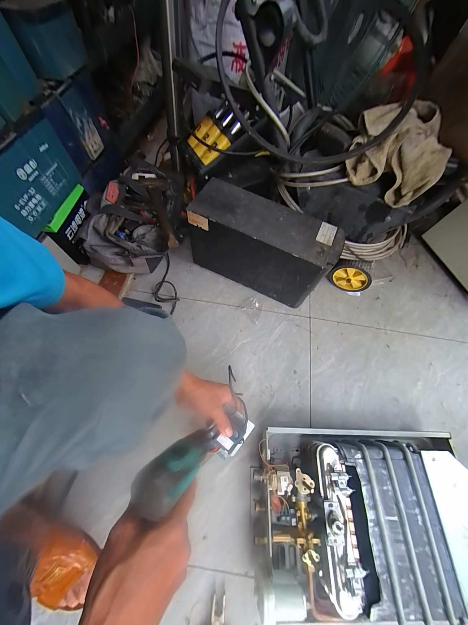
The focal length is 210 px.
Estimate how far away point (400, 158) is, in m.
0.409
